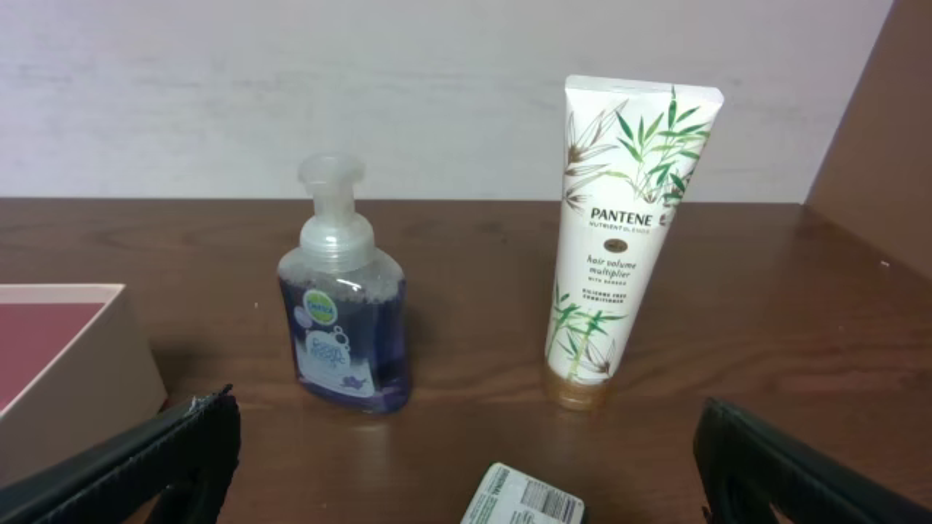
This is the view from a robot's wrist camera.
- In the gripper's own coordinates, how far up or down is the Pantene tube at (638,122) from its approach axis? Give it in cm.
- Shift 3.7 cm up.
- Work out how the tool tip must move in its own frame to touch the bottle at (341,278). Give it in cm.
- Move 6.7 cm left, 4.7 cm down and 16.1 cm forward.
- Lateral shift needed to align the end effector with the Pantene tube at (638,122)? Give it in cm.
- About 8.4 cm right, I think.
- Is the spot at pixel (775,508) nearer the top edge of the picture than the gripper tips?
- Nope.
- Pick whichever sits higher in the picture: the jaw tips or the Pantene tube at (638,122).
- In the picture, the Pantene tube at (638,122) appears higher than the jaw tips.
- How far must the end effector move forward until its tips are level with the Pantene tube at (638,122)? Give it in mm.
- Roughly 163 mm.
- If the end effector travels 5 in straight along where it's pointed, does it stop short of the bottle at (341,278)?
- yep
